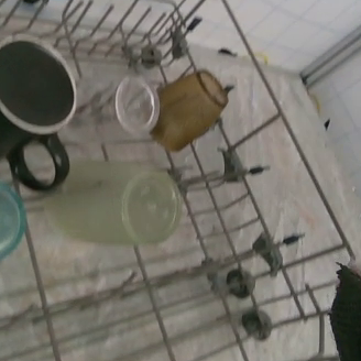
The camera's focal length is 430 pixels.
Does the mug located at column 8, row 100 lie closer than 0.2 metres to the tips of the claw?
no

